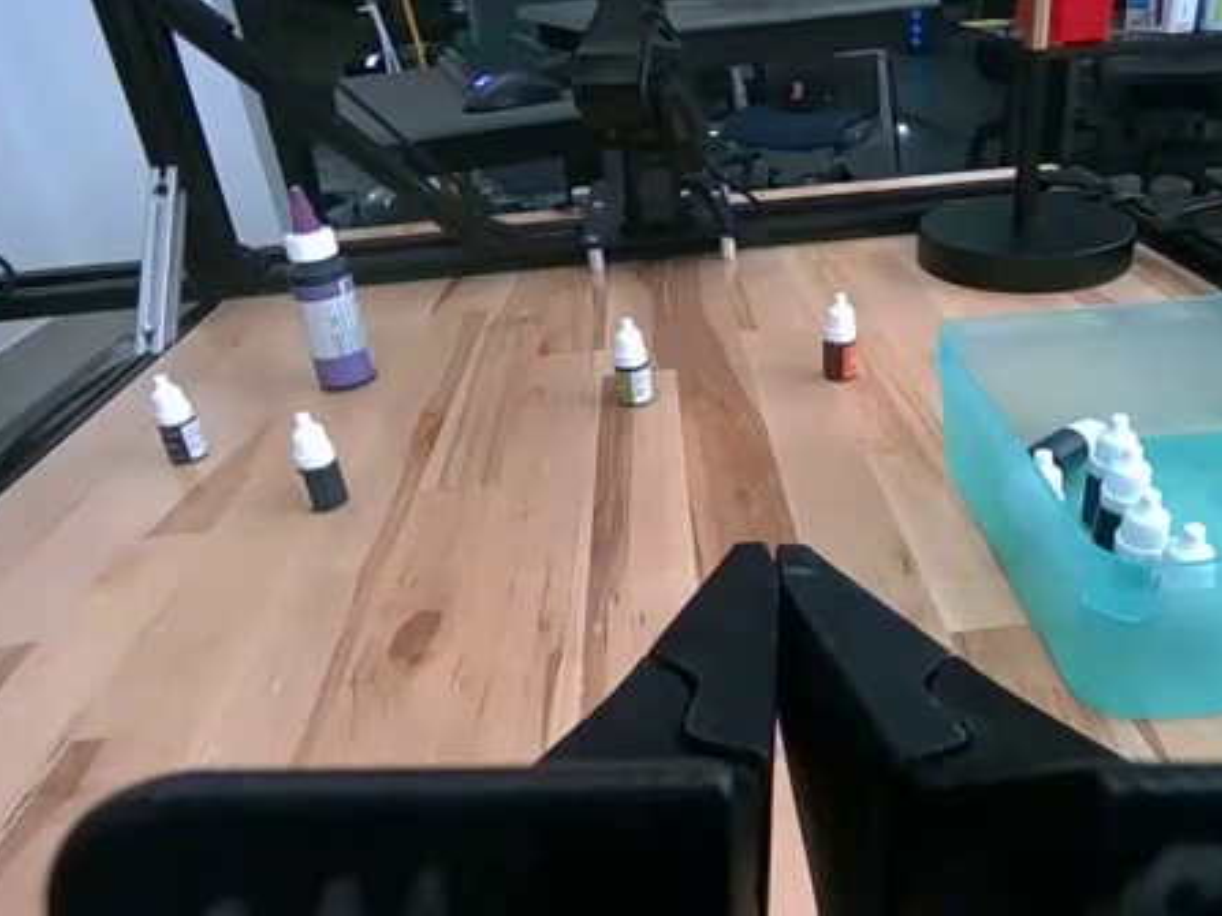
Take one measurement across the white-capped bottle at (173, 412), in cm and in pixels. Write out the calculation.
True size ~ 4.8 cm
Endpoints: (161, 376), (190, 461)
Apparent size = sqrt((190 - 161)**2 + (461 - 376)**2) = 90 px
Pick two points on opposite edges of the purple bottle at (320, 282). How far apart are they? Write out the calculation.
True size ~ 12.1 cm
Endpoints: (293, 190), (352, 386)
Apparent size = sqrt((352 - 293)**2 + (386 - 190)**2) = 205 px
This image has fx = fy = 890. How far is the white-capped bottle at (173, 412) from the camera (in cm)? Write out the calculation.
Depth = focal length * true size / apparent size = 890 * 4.8 / 90 = 47.5 cm
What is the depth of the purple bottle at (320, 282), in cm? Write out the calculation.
Depth = focal length * true size / apparent size = 890 * 12.1 / 205 = 52.5 cm
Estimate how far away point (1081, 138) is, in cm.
341.7
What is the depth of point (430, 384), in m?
0.55
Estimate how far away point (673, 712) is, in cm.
6.5
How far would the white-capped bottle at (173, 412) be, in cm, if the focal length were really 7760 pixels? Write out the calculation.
Depth = focal length * true size / apparent size = 7760 * 4.8 / 90 = 413.9 cm
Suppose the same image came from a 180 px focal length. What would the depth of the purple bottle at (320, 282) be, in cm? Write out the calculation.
Depth = focal length * true size / apparent size = 180 * 12.1 / 205 = 10.6 cm
